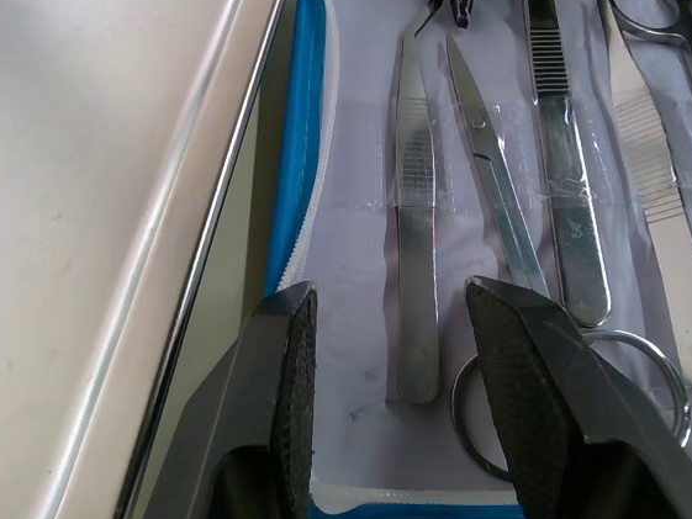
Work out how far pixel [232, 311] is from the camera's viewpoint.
11.3 cm.
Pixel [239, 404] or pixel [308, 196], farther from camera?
Pixel [308, 196].
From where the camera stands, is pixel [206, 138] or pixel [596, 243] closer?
Pixel [596, 243].
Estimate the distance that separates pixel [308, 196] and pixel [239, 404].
6.1 cm.
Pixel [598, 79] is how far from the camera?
13.3 cm.
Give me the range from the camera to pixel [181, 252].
12.0 cm.
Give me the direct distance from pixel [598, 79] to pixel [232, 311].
11.7 cm.
